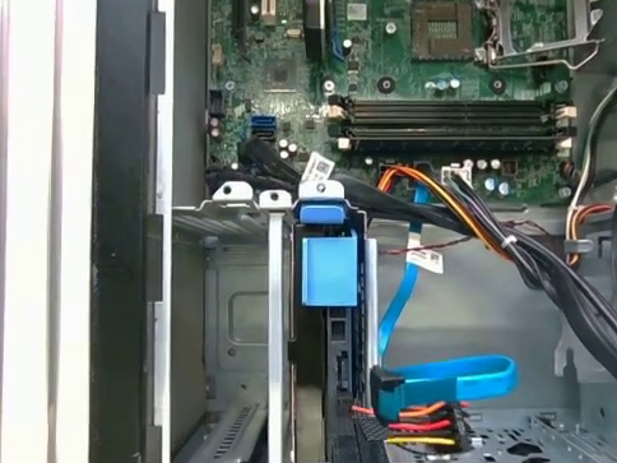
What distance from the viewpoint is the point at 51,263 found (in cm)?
35.8

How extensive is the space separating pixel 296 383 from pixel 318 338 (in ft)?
0.06

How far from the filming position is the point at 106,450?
0.571ft

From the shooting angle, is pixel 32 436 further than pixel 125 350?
Yes

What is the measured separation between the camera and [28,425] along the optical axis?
34.9cm

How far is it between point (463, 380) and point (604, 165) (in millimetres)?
219

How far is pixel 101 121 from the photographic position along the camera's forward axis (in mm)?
183

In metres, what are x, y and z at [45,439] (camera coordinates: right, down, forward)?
(-0.182, 0.144, 0.348)

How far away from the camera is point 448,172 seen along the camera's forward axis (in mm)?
314

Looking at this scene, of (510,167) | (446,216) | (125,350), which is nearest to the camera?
(125,350)

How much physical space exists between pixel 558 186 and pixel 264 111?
204mm

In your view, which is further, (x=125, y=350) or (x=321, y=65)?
(x=321, y=65)

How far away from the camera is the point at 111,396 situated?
175 millimetres

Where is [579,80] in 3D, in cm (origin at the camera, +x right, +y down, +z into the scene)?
(18.9, -10.5, 34.7)

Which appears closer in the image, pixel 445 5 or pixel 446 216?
pixel 446 216

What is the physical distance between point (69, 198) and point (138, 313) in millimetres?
220

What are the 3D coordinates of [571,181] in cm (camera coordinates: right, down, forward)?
(17.5, -3.3, 33.0)

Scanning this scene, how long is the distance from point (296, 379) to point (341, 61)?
228 millimetres

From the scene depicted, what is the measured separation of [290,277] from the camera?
20.2cm

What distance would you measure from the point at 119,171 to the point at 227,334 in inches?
7.44

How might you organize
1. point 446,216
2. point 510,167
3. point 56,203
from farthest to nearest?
point 56,203 → point 510,167 → point 446,216

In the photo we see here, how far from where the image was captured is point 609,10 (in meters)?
0.30

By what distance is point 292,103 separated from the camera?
341 mm
